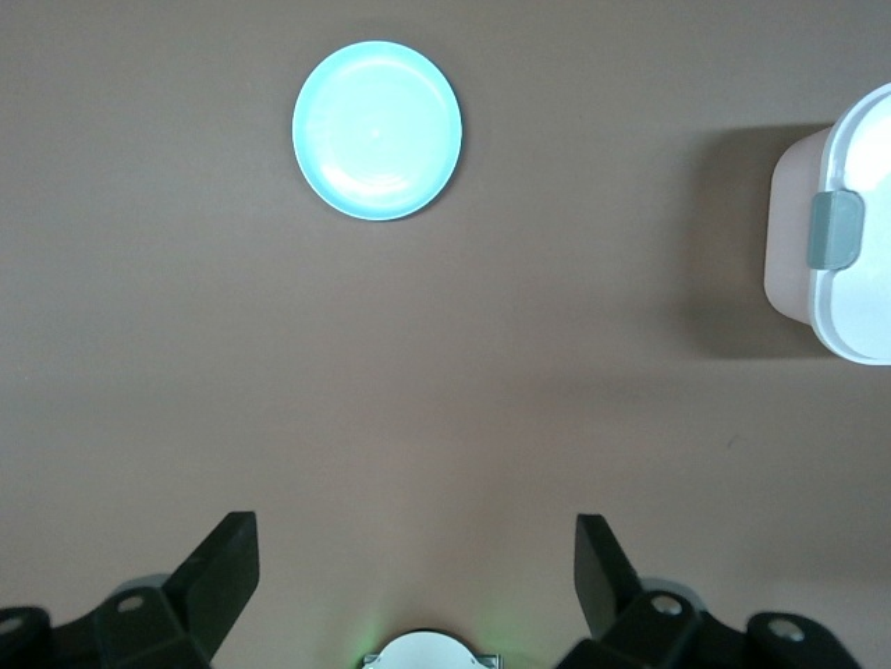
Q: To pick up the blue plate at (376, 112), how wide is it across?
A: About 18.5 centimeters.
